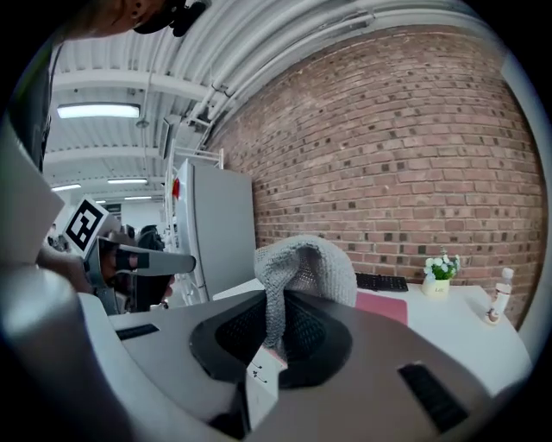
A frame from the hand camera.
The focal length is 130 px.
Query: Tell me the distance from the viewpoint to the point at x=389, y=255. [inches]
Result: I'd say 21.1 in.
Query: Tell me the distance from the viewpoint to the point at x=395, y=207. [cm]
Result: Looks like 50.6 cm.
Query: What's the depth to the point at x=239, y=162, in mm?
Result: Estimated at 1311 mm.
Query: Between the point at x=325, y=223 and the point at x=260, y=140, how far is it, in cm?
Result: About 94.5 cm.
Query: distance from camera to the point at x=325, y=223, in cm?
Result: 76.9 cm, roughly.
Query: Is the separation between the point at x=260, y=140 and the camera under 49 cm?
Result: No.
